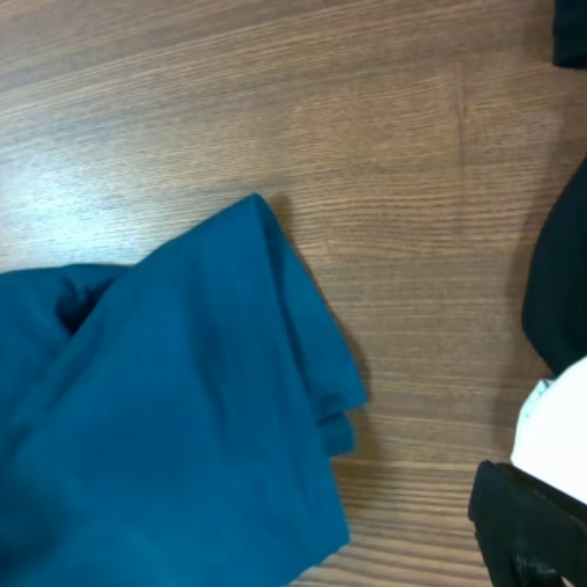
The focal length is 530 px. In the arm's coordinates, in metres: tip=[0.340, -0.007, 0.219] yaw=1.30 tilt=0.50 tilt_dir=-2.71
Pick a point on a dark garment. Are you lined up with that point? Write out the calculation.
Dark garment: at (578, 54)
Spot straight below the gripper: (362, 332)
Error right in the picture ~ 0.099 m
Error up in the picture ~ 0.140 m
Picture right, in the arm's axes = (cos(yaw), sin(yaw)) = (cos(1.30), sin(1.30)) = (0.267, 0.964)
Picture up, in the arm's axes = (-sin(yaw), cos(yaw)) = (-0.964, 0.267)
Move = error right * picture right + error up * picture up = 0.099 * (0.267, 0.964) + 0.140 * (-0.964, 0.267) = (-0.109, 0.133) m
Goal = tip + move = (0.340, -0.007) + (-0.109, 0.133) = (0.231, 0.126) m
Length of the move = sqrt((-0.109)**2 + 0.133**2) = 0.172 m
Lined up (within 0.02 m)? 0.172 >= 0.02, so no
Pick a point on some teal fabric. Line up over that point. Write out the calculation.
Teal fabric: at (134, 393)
Spot straight below the gripper: (362, 332)
Error right in the picture ~ -0.135 m
Error up in the picture ~ -0.041 m
Picture right, in the arm's axes = (cos(yaw), sin(yaw)) = (cos(1.30), sin(1.30)) = (0.267, 0.964)
Picture up, in the arm's axes = (-sin(yaw), cos(yaw)) = (-0.964, 0.267)
Move = error right * picture right + error up * picture up = -0.135 * (0.267, 0.964) + (-0.041) * (-0.964, 0.267) = (0.003, -0.141) m
Goal = tip + move = (0.340, -0.007) + (0.003, -0.141) = (0.343, -0.148) m
Length of the move = sqrt(0.003**2 + (-0.141)**2) = 0.141 m
Already lined up (within 0.02 m)? 0.141 >= 0.02, so no
